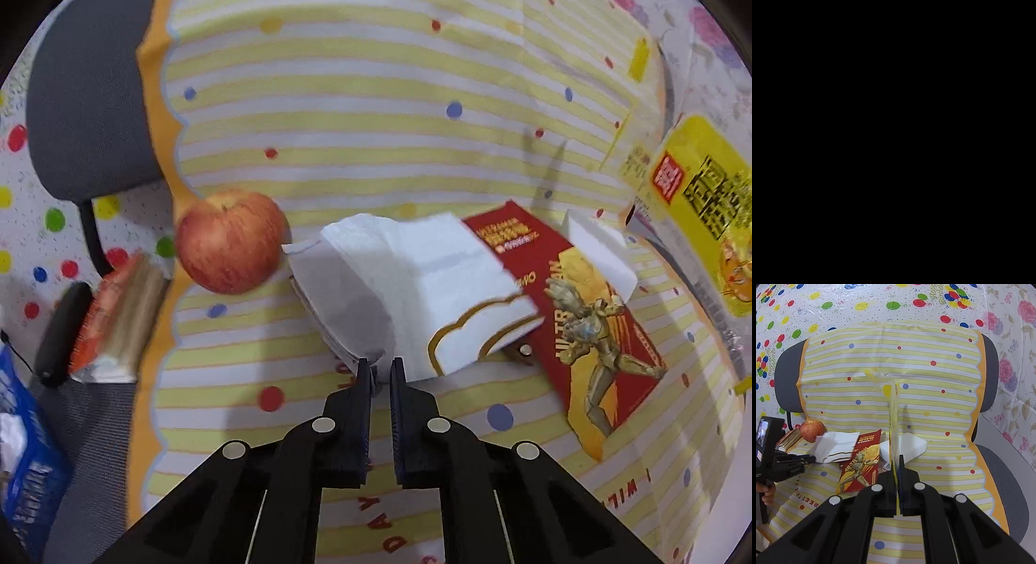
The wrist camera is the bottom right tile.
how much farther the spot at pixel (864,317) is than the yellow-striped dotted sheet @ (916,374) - 0.059 m
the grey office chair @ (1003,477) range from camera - 0.217 m
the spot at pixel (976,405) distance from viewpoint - 0.329 m
